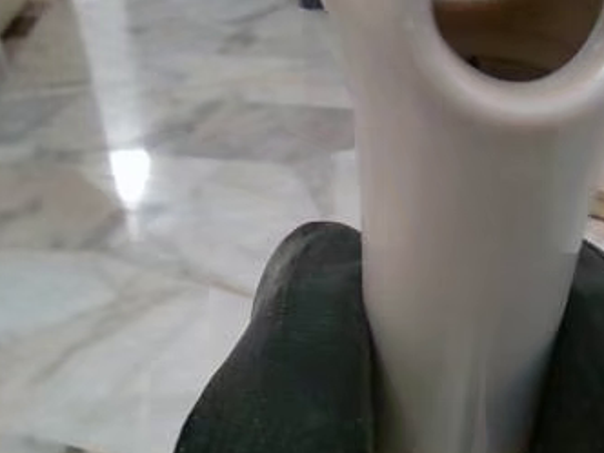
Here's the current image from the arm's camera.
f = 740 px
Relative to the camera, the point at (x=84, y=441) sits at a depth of 42 in.
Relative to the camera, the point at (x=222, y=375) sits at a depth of 3 in.
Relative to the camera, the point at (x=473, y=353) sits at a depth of 3 in.
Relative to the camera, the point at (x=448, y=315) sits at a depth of 3 in.
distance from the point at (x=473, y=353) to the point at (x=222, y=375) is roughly 1 in
